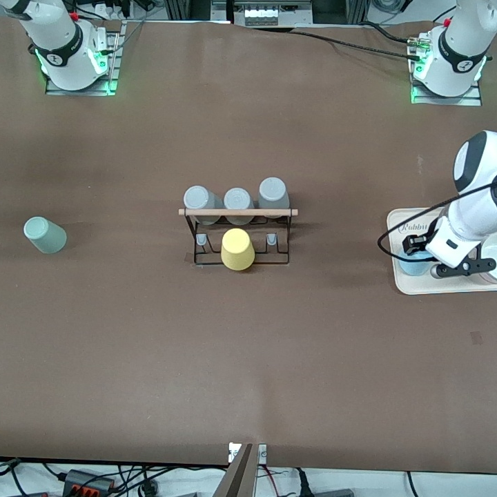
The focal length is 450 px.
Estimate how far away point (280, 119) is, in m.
1.230
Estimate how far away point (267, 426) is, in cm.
98.0
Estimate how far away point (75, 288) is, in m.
1.087
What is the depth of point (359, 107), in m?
1.253
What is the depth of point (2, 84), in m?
1.283
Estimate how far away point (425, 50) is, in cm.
126.2
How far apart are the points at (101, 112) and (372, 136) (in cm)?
75.0
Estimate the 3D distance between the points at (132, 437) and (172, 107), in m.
0.853
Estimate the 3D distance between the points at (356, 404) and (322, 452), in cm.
12.6
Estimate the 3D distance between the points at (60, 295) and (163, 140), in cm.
48.2
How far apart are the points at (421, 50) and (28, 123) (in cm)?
111.7
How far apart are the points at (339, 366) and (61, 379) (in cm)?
63.1
